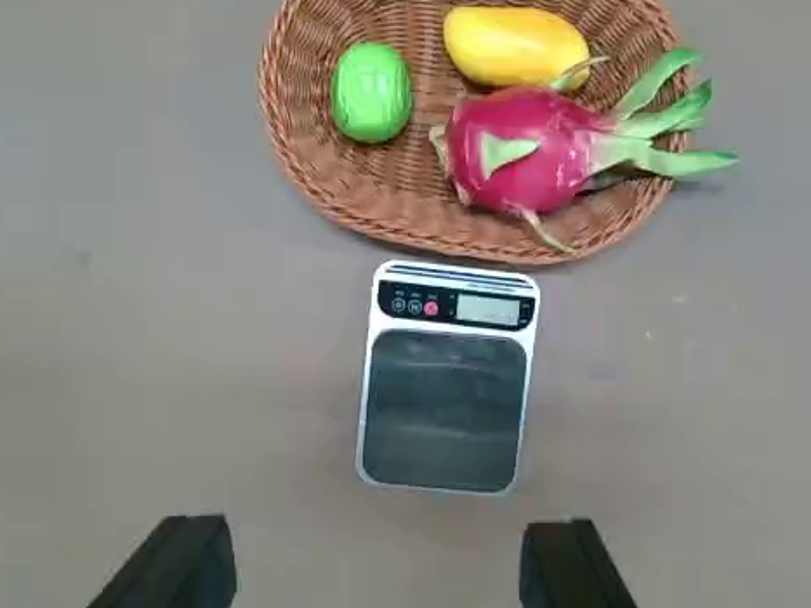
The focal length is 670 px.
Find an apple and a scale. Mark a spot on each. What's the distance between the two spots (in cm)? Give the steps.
Apple: at (374, 92), depth ≈ 51.9 cm
Scale: at (448, 379), depth ≈ 60.0 cm
Offset across the image ≈ 23.7 cm
Depth offset = 60.0 - 51.9 = 8.1 cm
Distance = √(offset across the image² + depth offset²) = √(23.7² + 8.1²) = 25.0 cm
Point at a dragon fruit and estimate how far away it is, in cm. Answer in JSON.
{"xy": [540, 150], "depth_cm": 47.9}
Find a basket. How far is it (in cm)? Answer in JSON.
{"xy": [313, 21], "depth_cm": 54.9}
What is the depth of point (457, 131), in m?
0.51
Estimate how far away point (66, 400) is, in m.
0.63
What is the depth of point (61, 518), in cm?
64.1
